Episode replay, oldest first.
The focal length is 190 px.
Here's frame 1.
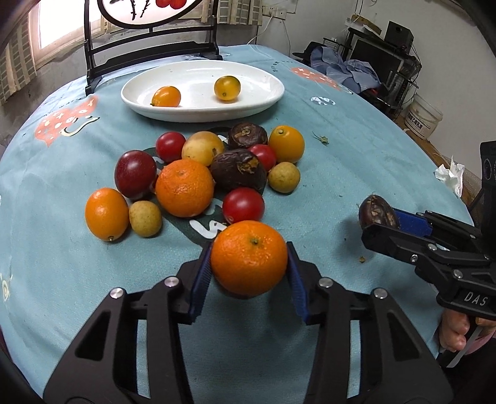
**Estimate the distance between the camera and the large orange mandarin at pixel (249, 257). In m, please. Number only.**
0.092

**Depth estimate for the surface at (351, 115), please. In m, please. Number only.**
0.290

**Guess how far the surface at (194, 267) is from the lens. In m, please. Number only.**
0.090

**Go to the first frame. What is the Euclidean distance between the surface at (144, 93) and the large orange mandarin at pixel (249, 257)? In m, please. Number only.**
0.302

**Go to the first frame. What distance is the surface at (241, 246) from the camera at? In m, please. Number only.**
0.095

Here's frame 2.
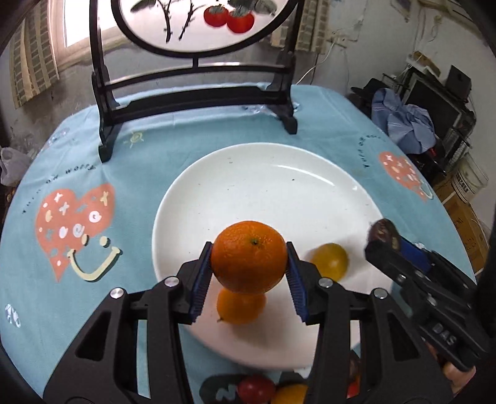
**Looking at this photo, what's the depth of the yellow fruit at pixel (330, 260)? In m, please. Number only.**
0.149

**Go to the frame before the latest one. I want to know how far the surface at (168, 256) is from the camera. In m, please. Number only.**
0.120

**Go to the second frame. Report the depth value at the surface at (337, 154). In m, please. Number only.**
0.299

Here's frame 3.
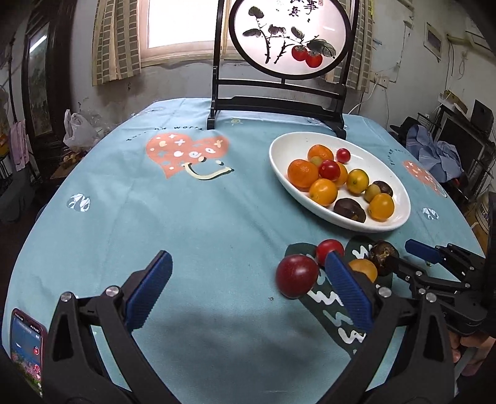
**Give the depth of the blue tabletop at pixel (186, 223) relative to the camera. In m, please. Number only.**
0.206

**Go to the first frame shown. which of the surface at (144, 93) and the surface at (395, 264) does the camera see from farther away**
surface at (144, 93)

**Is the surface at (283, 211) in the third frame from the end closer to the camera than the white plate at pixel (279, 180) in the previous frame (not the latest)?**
yes

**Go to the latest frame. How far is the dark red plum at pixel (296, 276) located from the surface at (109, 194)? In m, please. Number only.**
0.260

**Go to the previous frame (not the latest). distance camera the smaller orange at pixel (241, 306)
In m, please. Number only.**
0.120

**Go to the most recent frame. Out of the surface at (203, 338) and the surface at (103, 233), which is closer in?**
surface at (203, 338)

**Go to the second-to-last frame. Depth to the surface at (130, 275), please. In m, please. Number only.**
0.151

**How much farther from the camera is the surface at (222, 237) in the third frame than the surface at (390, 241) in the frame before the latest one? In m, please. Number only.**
0.078

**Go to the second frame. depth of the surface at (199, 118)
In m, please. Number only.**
0.331

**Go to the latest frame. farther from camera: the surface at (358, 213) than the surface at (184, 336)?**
yes

